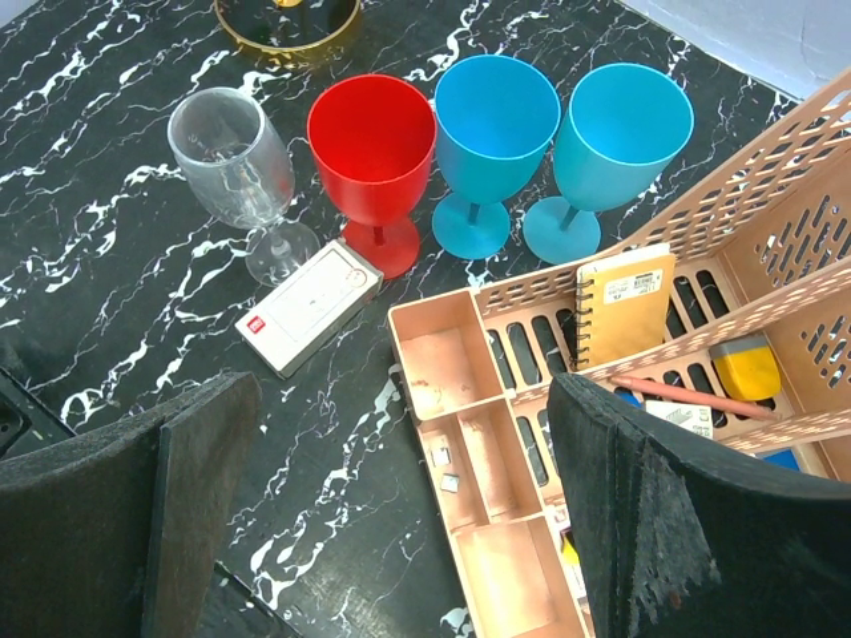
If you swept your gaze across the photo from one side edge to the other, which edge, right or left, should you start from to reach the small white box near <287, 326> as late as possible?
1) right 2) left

1

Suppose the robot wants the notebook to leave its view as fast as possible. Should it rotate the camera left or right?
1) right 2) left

2

